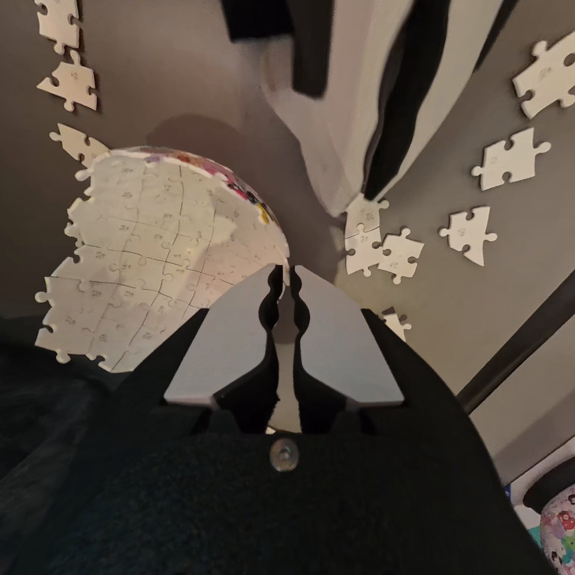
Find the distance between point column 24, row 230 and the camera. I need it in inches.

8.6 inches

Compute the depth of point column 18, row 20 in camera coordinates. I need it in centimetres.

16.0 centimetres

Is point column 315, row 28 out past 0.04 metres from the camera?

yes

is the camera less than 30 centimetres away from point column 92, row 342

yes

